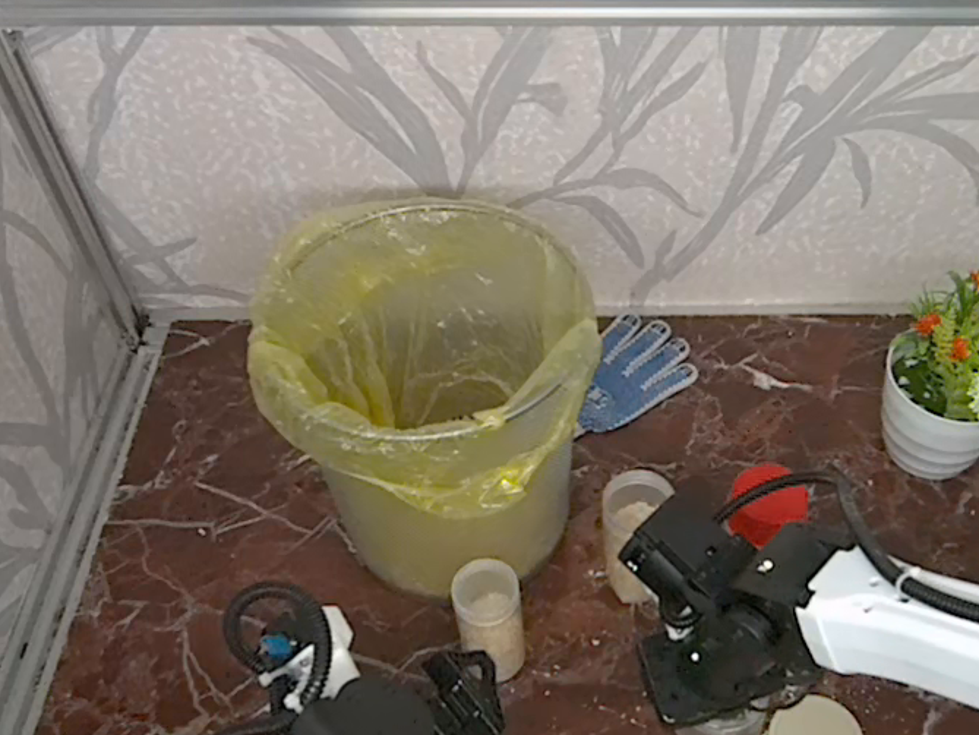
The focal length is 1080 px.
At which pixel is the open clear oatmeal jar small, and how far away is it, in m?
(489, 587), 0.883 m
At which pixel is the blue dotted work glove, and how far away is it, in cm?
(643, 365), 118.5 cm
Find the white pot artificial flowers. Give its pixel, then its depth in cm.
(950, 379), 98.3 cm
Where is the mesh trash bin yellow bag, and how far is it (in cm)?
(436, 366), 103.5 cm
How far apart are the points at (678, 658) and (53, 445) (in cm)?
72.8
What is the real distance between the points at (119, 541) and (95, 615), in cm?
8.1
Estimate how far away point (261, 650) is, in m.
0.666
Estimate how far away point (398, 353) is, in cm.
101.5
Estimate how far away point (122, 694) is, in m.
0.946
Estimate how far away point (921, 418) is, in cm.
100.1
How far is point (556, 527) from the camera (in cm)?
103.1
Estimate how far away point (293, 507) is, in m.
1.073
